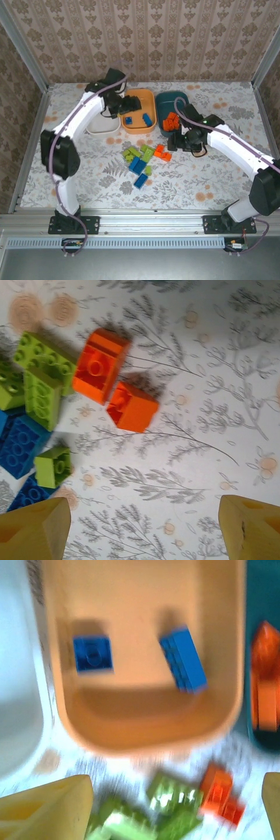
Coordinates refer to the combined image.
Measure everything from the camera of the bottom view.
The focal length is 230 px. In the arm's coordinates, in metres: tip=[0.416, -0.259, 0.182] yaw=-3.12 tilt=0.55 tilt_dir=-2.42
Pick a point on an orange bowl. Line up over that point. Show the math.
Orange bowl: pixel (142, 735)
Where the gripper would land: (112, 719)
Error right in the picture ≈ 0.023 m
Error up in the picture ≈ -0.013 m
Picture right, in the arm's axes = (cos(yaw), sin(yaw)) = (cos(-3.12), sin(-3.12)) = (-1.000, -0.022)
Picture up, in the arm's axes = (-sin(yaw), cos(yaw)) = (0.022, -1.000)
Move = error right * picture right + error up * picture up = 0.023 * (-1.000, -0.022) + (-0.013) * (0.022, -1.000) = (-0.023, 0.012) m
New position = tip + move = (0.416, -0.259) + (-0.023, 0.012) = (0.393, -0.247) m
Distance to move = sqrt((-0.023)^2 + 0.012^2) = 0.026 m
Lined up already (within 0.02 m)? 0.026 >= 0.02, so no
